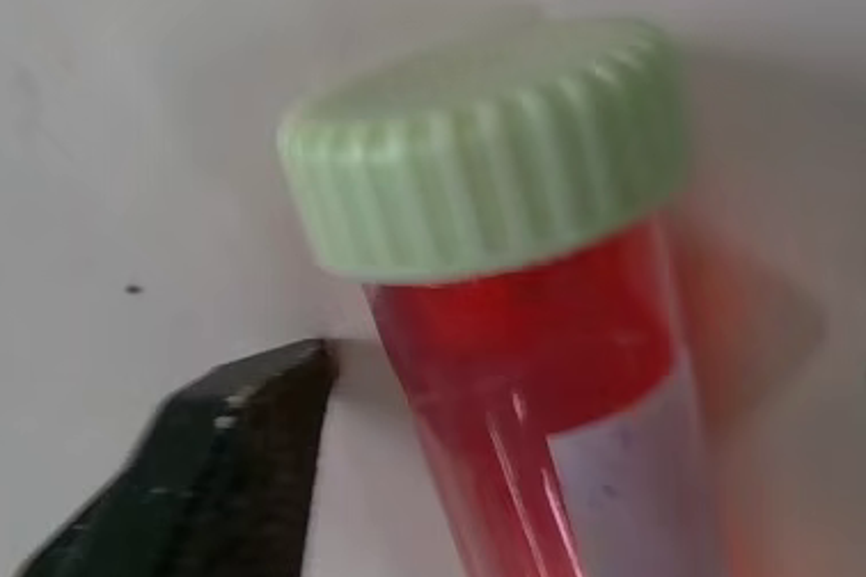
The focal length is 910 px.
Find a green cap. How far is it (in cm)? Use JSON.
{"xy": [484, 175], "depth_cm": 7.0}
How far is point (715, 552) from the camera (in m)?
0.10
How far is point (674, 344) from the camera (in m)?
0.09
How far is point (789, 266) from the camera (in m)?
0.10
